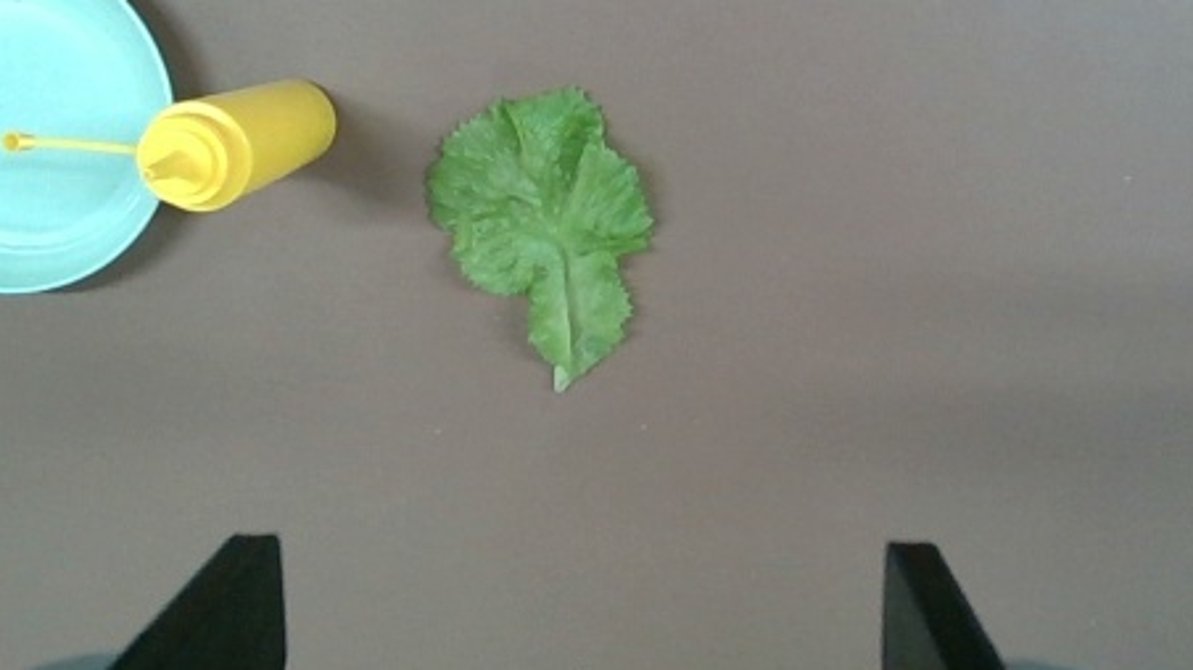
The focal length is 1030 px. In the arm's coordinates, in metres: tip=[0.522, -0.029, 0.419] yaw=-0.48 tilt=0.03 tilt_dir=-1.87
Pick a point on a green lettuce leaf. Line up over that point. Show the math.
Green lettuce leaf: at (539, 201)
Where the gripper would land: (630, 192)
Offset right in the image ≈ -0.050 m
Offset up in the image ≈ -0.005 m
Image right, in the arm's axes = (cos(yaw), sin(yaw)) = (cos(-0.48), sin(-0.48)) = (0.887, -0.462)
Image up, in the arm's axes = (-sin(yaw), cos(yaw)) = (0.462, 0.887)
Move = offset right × image right + offset up × image up = -0.050 × (0.887, -0.462) + (-0.005) × (0.462, 0.887) = (-0.047, 0.019) m
Target = tip + move = (0.522, -0.029) + (-0.047, 0.019) = (0.475, -0.010) m
Distance to move = √((-0.047)² + 0.019²) = 0.051 m
Lined up to begin with (within 0.02 m)? 0.051 ≥ 0.02, so no
